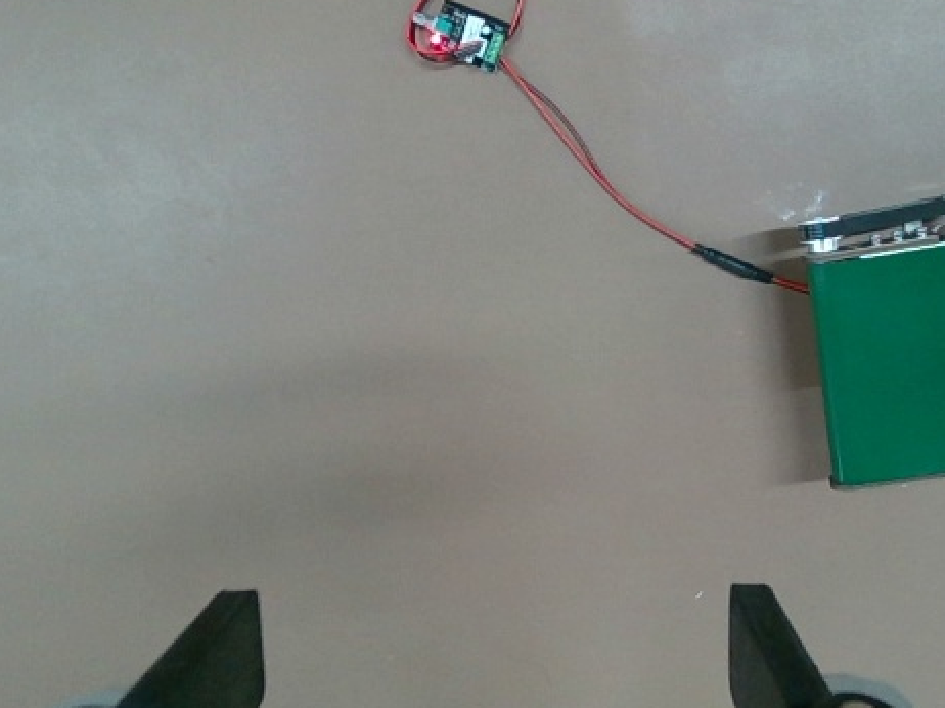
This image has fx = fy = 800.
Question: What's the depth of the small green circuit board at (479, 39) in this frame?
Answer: From the viewpoint of this photo, the small green circuit board at (479, 39) is 21.4 inches away.

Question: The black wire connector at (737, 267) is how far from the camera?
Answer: In camera coordinates, the black wire connector at (737, 267) has a depth of 22.3 inches.

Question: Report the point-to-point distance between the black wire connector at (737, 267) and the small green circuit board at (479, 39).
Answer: The black wire connector at (737, 267) and the small green circuit board at (479, 39) sit about 9.5 inches from each other.

